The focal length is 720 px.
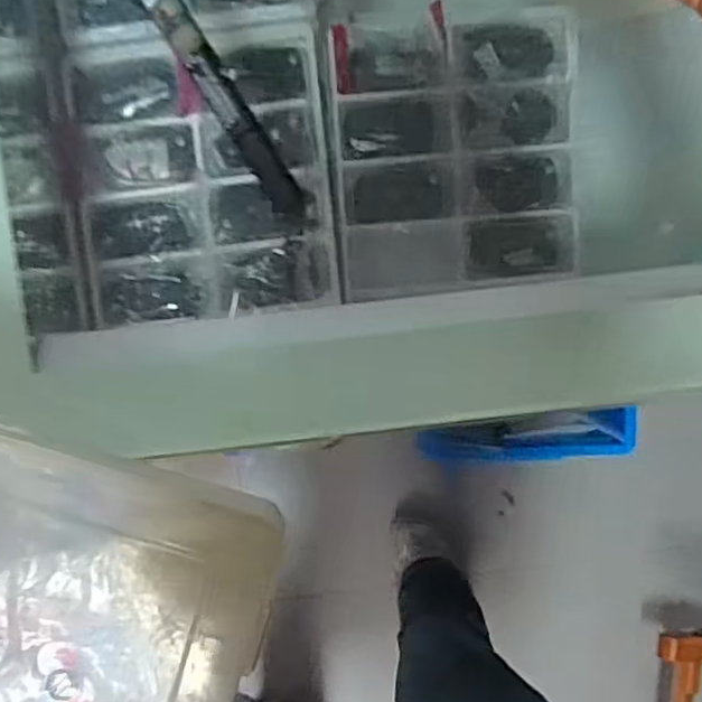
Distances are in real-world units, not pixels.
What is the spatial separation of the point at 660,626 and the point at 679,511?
0.210 meters

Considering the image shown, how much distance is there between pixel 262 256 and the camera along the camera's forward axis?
20.34 inches

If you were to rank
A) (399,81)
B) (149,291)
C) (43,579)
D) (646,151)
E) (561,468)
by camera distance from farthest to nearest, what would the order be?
(561,468)
(646,151)
(399,81)
(149,291)
(43,579)

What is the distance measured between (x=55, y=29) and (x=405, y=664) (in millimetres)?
656

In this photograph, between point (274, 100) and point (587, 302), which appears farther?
point (274, 100)

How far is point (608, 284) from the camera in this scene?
38.8 centimetres

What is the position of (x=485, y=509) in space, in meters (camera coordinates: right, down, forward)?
(0.232, 0.282, 1.237)

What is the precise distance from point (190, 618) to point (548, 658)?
1.216 meters

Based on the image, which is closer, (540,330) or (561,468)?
(540,330)

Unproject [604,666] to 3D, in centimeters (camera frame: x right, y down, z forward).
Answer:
(46.2, 57.8, 126.1)

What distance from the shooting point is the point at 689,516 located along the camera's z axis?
1266mm

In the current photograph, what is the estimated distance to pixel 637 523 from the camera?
4.183ft

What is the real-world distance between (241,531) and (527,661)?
1207 millimetres

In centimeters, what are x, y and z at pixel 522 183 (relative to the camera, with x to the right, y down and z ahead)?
(12.1, -11.2, 56.5)

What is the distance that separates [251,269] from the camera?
0.515 metres

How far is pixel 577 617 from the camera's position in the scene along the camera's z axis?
1273 millimetres

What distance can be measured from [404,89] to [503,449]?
0.631m

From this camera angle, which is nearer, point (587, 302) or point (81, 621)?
point (81, 621)

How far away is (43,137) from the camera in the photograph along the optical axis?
20.38 inches

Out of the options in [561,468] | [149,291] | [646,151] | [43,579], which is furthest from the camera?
[561,468]

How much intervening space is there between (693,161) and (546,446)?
19.96 inches

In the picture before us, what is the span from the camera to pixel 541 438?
1.062m

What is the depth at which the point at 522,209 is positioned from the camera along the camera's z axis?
56.2 cm
